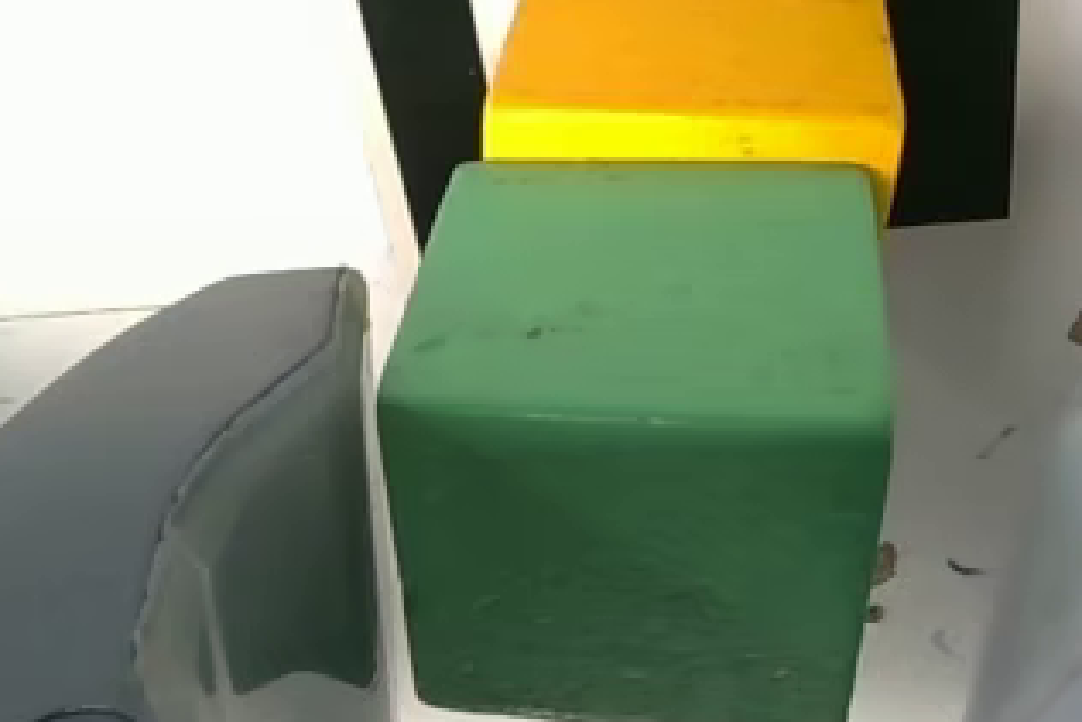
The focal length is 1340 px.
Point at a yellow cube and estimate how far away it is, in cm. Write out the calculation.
Location: (631, 63)
Opposite edges: (507, 38), (900, 96)
Size in the image = √((900 - 507)² + (96 - 38)²) = 397 px
Actual size ≈ 4.1 cm
Depth = focal length × actual size / size in the image = 1340 × 4.1 / 397 = 13.8 cm
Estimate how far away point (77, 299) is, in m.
0.268
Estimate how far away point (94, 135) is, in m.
0.242
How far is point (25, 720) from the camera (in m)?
0.075
